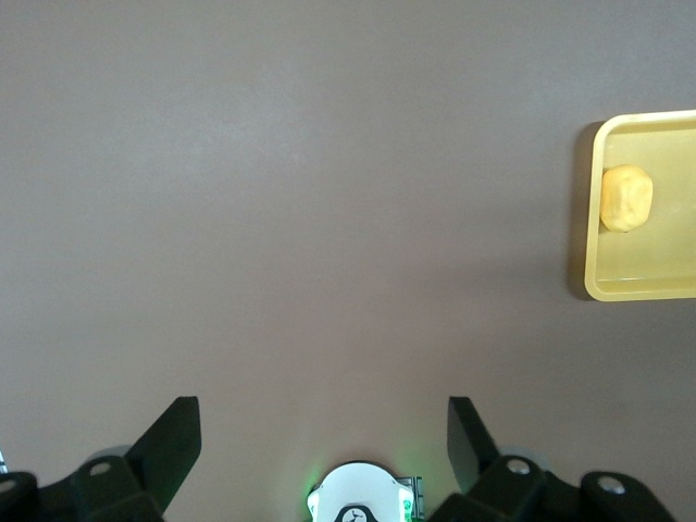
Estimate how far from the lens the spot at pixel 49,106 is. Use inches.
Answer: About 24.2 inches.
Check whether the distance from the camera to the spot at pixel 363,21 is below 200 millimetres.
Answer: No.
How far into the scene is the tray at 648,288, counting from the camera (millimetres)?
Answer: About 618 millimetres.
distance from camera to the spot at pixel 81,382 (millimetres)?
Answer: About 723 millimetres.
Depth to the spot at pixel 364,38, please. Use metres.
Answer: About 0.572 metres.
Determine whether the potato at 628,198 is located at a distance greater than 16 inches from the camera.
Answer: Yes.
